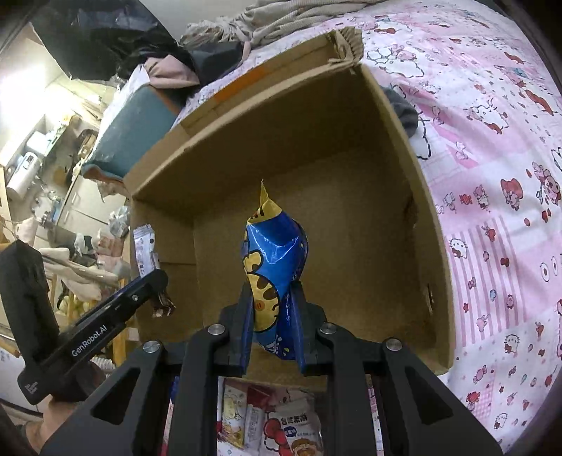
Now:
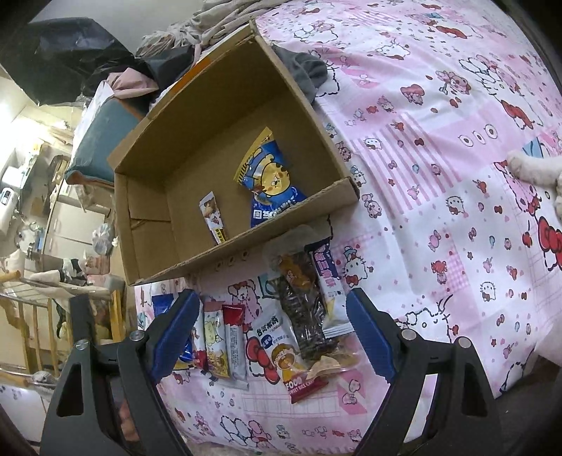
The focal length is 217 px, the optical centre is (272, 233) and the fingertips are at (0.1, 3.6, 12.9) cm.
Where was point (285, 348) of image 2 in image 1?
[308, 443]
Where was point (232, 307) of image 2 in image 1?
[259, 390]
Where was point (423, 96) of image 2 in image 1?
[521, 200]
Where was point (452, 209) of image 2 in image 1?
[507, 347]
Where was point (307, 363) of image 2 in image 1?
out of view
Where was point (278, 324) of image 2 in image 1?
[307, 422]
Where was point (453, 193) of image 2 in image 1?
[514, 331]
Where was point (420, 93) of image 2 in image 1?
[519, 195]
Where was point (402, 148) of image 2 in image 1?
[486, 264]
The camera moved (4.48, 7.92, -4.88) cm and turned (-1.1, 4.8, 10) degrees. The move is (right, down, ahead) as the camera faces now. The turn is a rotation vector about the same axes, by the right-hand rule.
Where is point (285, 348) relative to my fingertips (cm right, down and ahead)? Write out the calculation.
In image 1: (308, 443)
Lens distortion: too large to triangulate
Depth by eye ~ 18.6 cm
Right of the camera ~ 1.3 cm
Down from the camera ~ 11.0 cm
Offset = (right, down, depth) - fingertips = (1.3, 11.0, 18.6) - (0.1, 3.6, 12.9) = (1.2, 7.4, 5.7) cm
Between the fingers? no
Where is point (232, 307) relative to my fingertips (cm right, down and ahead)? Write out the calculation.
In image 1: (259, 390)
Lens distortion: too large to triangulate
Depth by eye ~ 23.7 cm
Right of the camera ~ -4.6 cm
Down from the camera ~ 8.5 cm
Offset = (right, down, depth) - fingertips = (-4.6, 8.5, 23.7) - (0.1, 3.6, 12.9) = (-4.7, 4.9, 10.8) cm
Between the fingers? no
